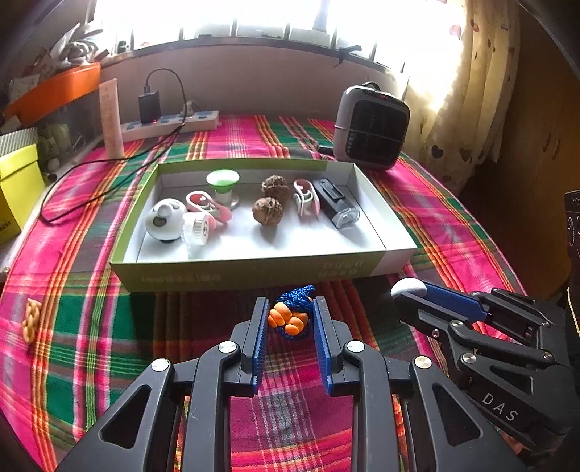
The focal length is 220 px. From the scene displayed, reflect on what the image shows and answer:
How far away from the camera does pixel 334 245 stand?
0.208m

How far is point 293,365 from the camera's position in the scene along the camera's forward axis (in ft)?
0.429

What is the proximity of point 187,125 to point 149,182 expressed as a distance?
0.826 feet

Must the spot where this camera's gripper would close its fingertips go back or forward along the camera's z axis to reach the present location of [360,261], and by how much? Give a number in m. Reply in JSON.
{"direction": "forward", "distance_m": 0.035}

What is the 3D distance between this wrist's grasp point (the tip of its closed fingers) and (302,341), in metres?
0.034

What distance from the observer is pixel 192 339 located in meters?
0.132

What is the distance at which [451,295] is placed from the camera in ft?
0.394

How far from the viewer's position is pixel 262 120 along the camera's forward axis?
1.524 ft

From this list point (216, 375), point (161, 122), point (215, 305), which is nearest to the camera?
point (216, 375)

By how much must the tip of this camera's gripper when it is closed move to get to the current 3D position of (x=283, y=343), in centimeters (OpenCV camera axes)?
(-0.4, 3.0, 1.0)

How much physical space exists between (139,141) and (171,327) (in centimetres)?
40.6

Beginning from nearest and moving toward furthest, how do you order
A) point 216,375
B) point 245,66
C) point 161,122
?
point 216,375 → point 161,122 → point 245,66

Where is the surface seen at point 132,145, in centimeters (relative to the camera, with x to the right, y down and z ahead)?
(-31.3, -20.2, 32.9)

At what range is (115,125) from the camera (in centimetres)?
24.1

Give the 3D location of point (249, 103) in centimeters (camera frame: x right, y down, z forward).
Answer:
(-10.6, -38.1, 50.0)

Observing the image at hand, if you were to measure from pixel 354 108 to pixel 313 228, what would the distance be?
0.201 meters

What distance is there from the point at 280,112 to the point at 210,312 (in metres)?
0.573

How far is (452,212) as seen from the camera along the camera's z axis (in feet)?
1.022

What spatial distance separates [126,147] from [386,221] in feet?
1.517

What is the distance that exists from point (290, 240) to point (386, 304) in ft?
0.338

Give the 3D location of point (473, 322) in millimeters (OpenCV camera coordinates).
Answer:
(123, 50, 106)

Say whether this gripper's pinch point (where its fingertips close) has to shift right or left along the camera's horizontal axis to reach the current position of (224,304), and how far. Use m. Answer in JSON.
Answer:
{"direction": "left", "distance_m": 0.047}

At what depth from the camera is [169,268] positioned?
130mm

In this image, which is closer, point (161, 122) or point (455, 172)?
point (161, 122)

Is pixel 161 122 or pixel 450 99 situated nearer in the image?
pixel 161 122

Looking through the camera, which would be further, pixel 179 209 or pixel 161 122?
pixel 161 122

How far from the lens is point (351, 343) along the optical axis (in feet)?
0.259
